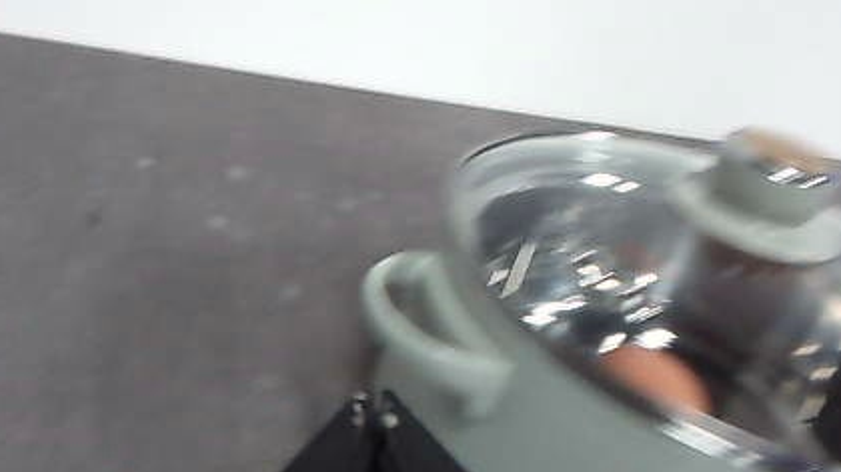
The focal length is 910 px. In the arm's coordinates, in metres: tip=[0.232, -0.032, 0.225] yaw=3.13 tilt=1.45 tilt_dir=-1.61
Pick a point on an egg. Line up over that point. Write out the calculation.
Egg: at (655, 371)
Where the gripper would land: below the picture
Offset right in the picture ≈ 0.153 m
Offset up in the picture ≈ 0.220 m
Picture right, in the arm's axes = (cos(yaw), sin(yaw)) = (cos(3.13), sin(3.13)) = (-1.000, 0.012)
Picture up, in the arm's axes = (-sin(yaw), cos(yaw)) = (-0.012, -1.000)
Move = offset right × picture right + offset up × picture up = 0.153 × (-1.000, 0.012) + 0.220 × (-0.012, -1.000) = (-0.156, -0.218) m
Target = tip + move = (0.232, -0.032) + (-0.156, -0.218) = (0.076, -0.250) m
Length of the move = √((-0.156)² + (-0.218)²) = 0.268 m
Lined up before moving (within 0.02 m)? 0.268 ≥ 0.02, so no
